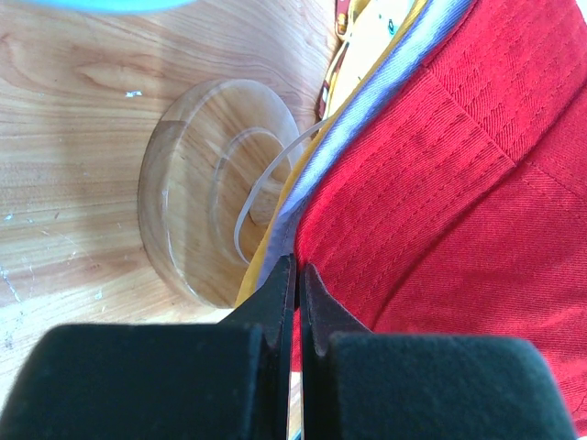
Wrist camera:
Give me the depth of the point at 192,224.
199mm
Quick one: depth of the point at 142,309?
204mm
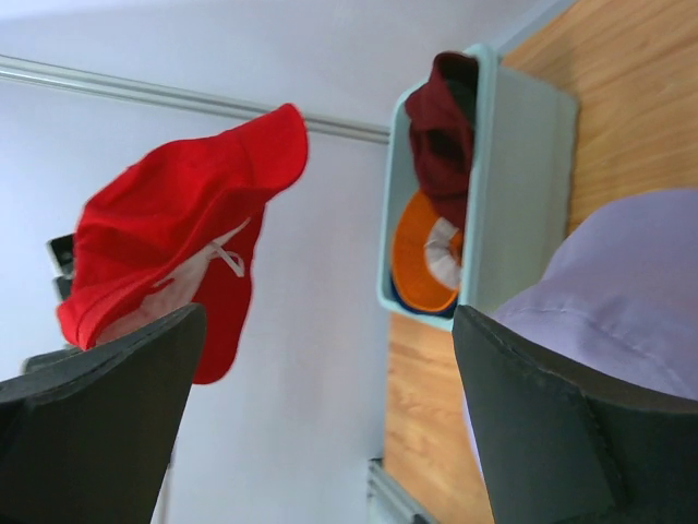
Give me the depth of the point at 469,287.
406mm
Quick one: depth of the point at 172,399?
122mm
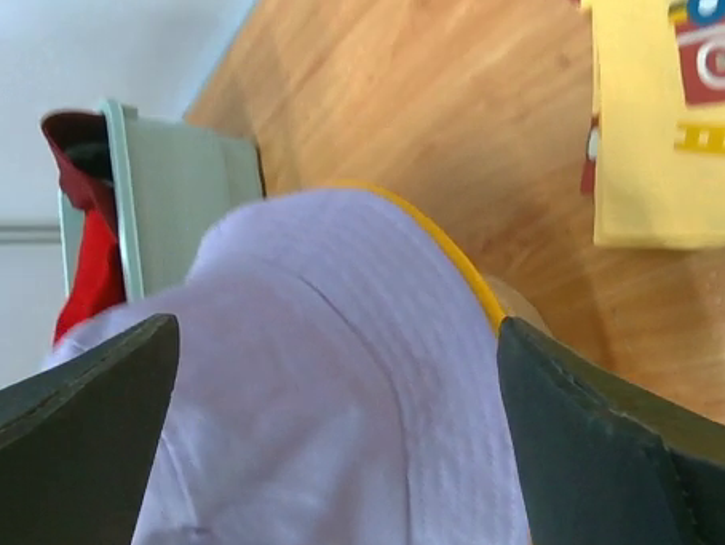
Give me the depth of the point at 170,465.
204mm
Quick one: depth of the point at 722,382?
271mm
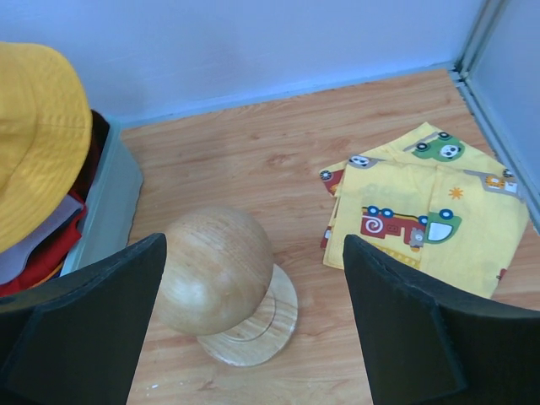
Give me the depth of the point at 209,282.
272mm
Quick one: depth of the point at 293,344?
455mm
